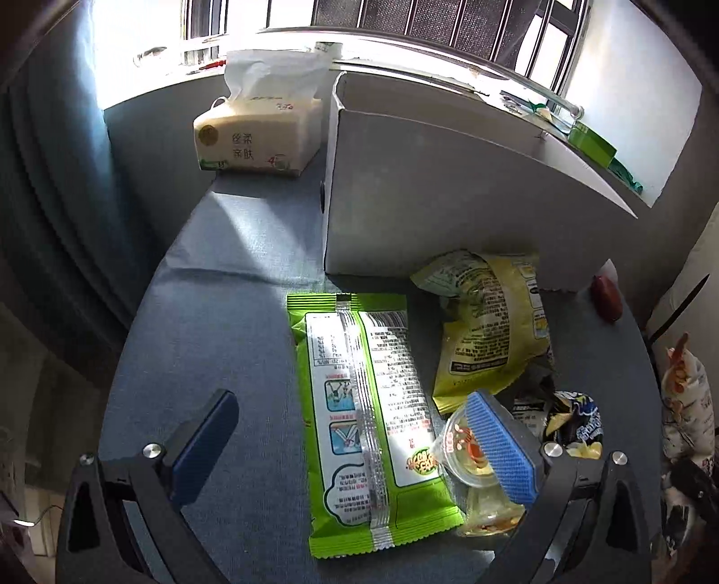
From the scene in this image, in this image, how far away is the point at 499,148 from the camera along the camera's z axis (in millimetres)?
119

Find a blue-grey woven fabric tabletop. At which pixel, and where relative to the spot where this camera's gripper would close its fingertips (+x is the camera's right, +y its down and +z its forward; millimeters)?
(211,315), offset (-96, -32, 38)

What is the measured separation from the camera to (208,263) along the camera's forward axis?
19.2 centimetres

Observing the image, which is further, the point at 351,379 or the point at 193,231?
the point at 193,231

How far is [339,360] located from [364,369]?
0.046 ft

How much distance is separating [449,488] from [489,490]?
0.02 meters

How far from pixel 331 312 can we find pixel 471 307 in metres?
0.08

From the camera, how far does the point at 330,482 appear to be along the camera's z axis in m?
0.11

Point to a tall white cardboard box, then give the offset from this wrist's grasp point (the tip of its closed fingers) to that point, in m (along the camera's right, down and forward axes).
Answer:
(427, 198), offset (0.043, -0.101, 0.019)

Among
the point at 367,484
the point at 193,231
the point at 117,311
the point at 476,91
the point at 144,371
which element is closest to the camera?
the point at 367,484

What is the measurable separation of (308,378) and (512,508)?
0.406ft

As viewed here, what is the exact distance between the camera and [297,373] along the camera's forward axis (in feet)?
0.51

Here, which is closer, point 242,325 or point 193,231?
point 242,325

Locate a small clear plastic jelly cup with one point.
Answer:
[468, 454]

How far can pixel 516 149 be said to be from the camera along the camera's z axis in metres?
0.29

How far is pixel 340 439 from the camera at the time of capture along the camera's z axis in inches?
4.79

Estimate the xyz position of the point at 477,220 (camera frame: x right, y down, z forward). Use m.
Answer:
(0.081, -0.060, 0.162)

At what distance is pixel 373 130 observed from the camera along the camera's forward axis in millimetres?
116

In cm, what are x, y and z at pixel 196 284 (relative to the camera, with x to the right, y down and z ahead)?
(-11.7, -2.0, 18.0)

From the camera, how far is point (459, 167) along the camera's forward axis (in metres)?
0.13
